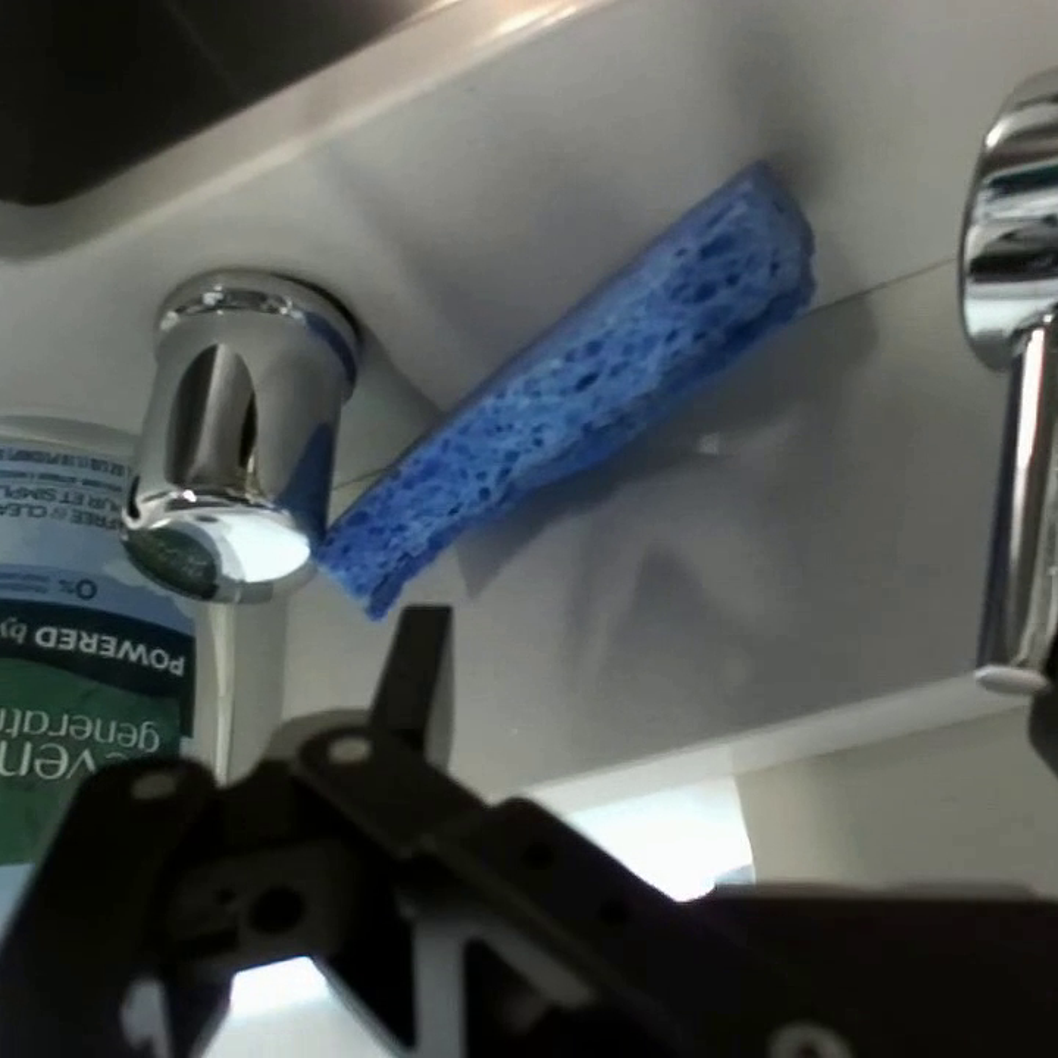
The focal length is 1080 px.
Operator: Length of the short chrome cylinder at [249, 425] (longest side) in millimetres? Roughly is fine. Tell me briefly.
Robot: Around 73mm, longest side.
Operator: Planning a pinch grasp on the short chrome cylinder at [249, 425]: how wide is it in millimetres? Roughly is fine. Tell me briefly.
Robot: Best guess: 40mm.
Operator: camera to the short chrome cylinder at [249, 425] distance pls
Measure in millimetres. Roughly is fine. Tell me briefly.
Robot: The camera is 222mm from the short chrome cylinder at [249, 425].
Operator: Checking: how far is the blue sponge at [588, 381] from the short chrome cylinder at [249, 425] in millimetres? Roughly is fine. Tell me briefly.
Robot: They're about 78mm apart.
